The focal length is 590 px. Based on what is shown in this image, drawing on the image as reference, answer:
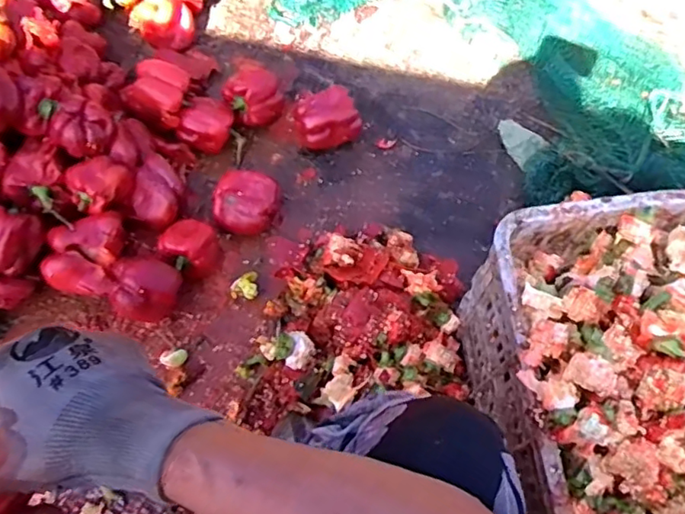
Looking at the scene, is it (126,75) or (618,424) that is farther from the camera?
(126,75)

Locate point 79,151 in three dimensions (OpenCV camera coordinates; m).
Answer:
(-0.288, -0.116, 0.671)

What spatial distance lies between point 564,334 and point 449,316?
0.767 feet

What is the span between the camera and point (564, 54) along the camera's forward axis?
37.01 inches

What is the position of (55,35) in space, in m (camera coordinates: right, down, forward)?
(-0.318, -0.246, 0.683)

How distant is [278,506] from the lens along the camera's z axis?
268 mm

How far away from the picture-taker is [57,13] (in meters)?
0.76

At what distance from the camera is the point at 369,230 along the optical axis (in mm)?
808

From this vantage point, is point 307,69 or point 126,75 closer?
point 126,75

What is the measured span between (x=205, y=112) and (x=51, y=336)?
1.825 feet

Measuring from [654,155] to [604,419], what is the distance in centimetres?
53.4

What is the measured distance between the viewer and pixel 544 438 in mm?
473

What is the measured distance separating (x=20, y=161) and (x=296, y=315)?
33.8 centimetres

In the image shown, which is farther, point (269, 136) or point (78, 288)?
point (269, 136)

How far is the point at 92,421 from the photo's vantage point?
0.28 meters

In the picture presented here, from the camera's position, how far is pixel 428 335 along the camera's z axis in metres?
0.71

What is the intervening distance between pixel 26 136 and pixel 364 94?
1.541 feet

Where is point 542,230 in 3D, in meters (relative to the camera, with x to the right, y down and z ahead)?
(0.199, -0.026, 0.577)

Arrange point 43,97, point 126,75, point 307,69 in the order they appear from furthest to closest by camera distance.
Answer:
point 307,69 > point 126,75 > point 43,97

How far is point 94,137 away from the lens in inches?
26.57

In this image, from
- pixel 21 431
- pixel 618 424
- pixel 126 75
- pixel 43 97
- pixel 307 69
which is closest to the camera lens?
pixel 21 431

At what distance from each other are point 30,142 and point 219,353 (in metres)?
0.30

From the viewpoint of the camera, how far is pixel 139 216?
0.71m
